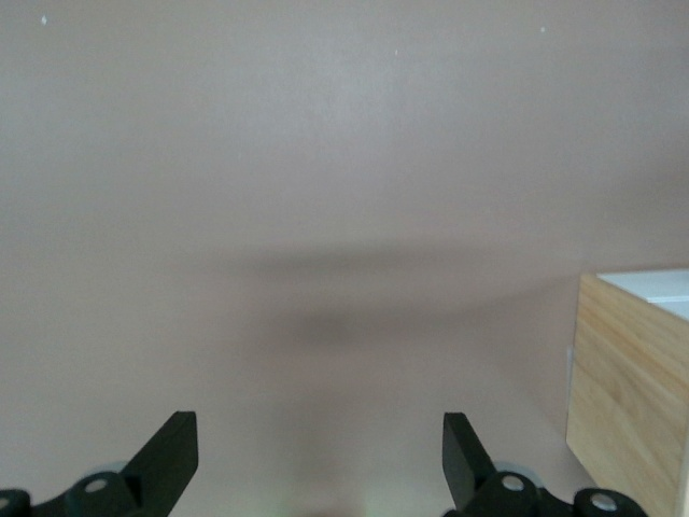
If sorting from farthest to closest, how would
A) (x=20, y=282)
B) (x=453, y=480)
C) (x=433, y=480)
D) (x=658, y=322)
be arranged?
(x=433, y=480) > (x=20, y=282) > (x=658, y=322) > (x=453, y=480)

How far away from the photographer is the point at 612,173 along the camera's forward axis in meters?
0.504

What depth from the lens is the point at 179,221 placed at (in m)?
0.522

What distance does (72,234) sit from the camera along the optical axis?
526 mm

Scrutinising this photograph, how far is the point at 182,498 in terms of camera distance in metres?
0.620

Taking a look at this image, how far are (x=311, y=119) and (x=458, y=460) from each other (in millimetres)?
435

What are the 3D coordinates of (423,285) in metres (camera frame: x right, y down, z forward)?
(0.098, 0.029, 0.542)

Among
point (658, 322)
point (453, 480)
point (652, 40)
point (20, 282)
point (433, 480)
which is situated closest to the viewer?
point (453, 480)

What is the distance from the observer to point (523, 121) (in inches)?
19.25

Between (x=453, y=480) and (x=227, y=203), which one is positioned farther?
(x=227, y=203)

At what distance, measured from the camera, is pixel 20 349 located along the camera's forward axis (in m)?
0.566

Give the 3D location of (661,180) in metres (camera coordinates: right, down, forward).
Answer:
(0.384, -0.101, 0.506)

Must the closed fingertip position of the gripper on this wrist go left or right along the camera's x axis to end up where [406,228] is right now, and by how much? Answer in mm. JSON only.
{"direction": "right", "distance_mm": 83}

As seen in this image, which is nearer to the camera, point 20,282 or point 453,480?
point 453,480

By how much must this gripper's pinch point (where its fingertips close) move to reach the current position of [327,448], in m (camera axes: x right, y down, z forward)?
(-0.019, 0.207, 0.440)

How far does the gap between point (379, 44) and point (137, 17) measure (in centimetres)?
27.3

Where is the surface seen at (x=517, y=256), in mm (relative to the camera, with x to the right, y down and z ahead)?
(216, -8, 530)

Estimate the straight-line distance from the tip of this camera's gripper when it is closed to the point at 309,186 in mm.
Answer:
381

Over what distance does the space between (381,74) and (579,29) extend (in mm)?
227

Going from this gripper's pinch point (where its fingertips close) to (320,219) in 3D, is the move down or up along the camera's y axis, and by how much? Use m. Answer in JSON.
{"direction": "up", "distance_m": 0.117}

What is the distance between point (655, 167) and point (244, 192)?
0.500 m

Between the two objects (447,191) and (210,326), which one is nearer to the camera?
(447,191)

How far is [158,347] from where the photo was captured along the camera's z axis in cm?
56.5

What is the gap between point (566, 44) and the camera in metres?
0.468

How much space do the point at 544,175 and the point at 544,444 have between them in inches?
15.12

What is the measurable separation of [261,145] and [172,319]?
25.8 centimetres

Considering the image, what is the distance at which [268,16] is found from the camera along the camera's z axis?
46.1 cm
